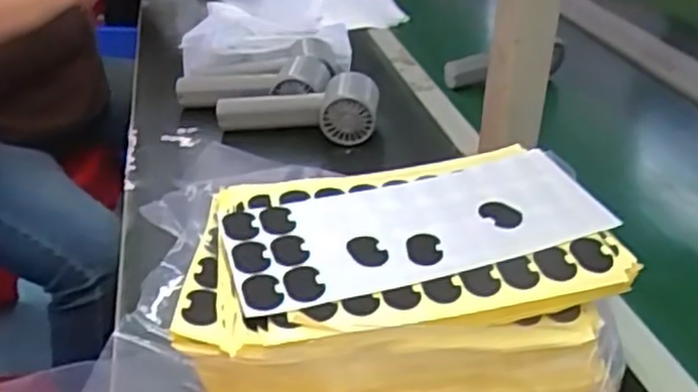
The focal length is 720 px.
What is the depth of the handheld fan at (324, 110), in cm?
72.5
